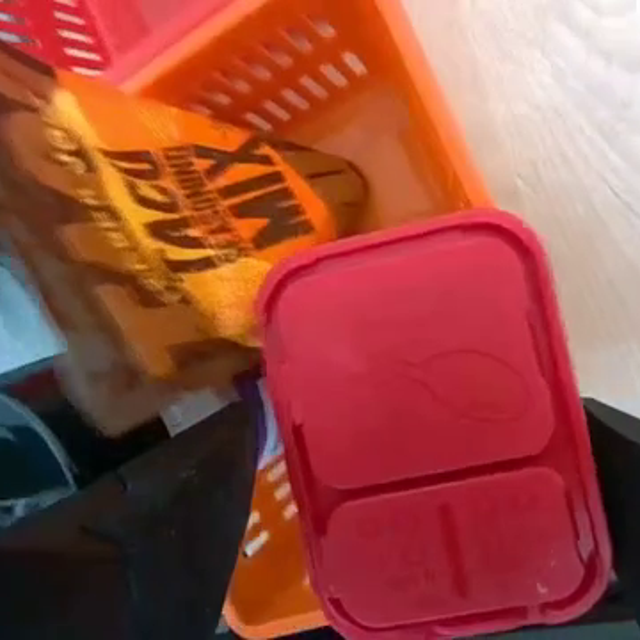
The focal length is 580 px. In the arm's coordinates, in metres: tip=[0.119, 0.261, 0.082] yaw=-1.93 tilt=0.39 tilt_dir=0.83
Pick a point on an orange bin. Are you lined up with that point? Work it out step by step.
Orange bin: at (306, 70)
Going straight down, the gripper lands at: (409, 420)
Offset right in the image ≈ -0.050 m
Offset up in the image ≈ 0.077 m
Image right, in the arm's axes = (cos(yaw), sin(yaw)) = (cos(-1.93), sin(-1.93)) = (-0.352, -0.936)
Image up, in the arm's axes = (-sin(yaw), cos(yaw)) = (0.936, -0.352)
Move = offset right × image right + offset up × image up = -0.050 × (-0.352, -0.936) + 0.077 × (0.936, -0.352) = (0.090, 0.020) m
Goal = tip + move = (0.119, 0.261) + (0.090, 0.020) = (0.209, 0.281) m
Distance to move = √(0.090² + 0.020²) = 0.092 m
Lined up (within 0.02 m)? 0.092 ≥ 0.02, so no
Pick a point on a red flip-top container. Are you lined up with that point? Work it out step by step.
Red flip-top container: at (420, 372)
Going straight down, the gripper lands at: (409, 420)
Offset right in the image ≈ 0.009 m
Offset up in the image ≈ 0.018 m
Image right, in the arm's axes = (cos(yaw), sin(yaw)) = (cos(-1.93), sin(-1.93)) = (-0.352, -0.936)
Image up, in the arm's axes = (-sin(yaw), cos(yaw)) = (0.936, -0.352)
Move = offset right × image right + offset up × image up = 0.009 × (-0.352, -0.936) + 0.018 × (0.936, -0.352) = (0.014, -0.015) m
Goal = tip + move = (0.119, 0.261) + (0.014, -0.015) = (0.133, 0.246) m
Distance to move = √(0.014² + (-0.015)²) = 0.021 m
Lined up (within 0.02 m)? 0.021 ≥ 0.02, so no
